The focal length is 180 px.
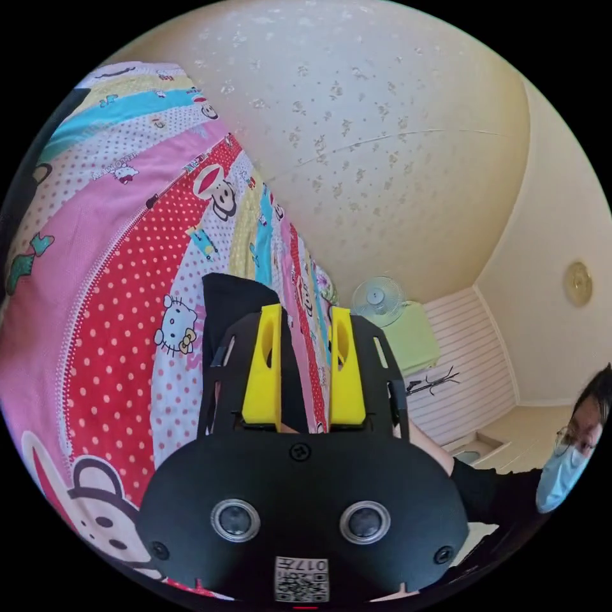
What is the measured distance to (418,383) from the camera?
210.2cm

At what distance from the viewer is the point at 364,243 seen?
1.433 meters

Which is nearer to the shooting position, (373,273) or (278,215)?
(278,215)

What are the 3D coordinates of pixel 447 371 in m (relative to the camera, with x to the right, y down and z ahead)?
(2.183, 0.930, 2.240)

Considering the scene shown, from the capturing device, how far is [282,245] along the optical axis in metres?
0.911

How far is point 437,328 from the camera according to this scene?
8.331ft

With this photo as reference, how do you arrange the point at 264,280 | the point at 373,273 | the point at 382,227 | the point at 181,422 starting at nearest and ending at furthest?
the point at 181,422 < the point at 264,280 < the point at 382,227 < the point at 373,273

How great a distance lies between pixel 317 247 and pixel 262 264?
2.858ft

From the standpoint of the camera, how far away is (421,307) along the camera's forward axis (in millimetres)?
2437

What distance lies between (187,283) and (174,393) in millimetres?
209

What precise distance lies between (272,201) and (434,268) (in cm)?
199.0

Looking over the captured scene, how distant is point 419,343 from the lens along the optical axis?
7.326 ft

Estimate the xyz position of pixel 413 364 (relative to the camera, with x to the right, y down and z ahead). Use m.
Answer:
(1.417, 0.707, 2.145)

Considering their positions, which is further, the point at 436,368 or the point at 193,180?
the point at 436,368

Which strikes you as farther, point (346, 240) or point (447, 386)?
point (447, 386)

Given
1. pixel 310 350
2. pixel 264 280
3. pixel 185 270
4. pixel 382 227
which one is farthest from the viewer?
pixel 382 227

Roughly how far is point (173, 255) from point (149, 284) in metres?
0.086

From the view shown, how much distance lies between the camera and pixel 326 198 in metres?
1.045

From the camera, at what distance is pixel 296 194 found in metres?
0.999

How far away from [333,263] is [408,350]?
162.2 centimetres

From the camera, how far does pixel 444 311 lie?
259.8 centimetres

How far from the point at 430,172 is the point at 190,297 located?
5.027 ft

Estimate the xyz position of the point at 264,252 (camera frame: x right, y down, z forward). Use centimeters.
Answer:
(-17.7, -24.1, 69.0)
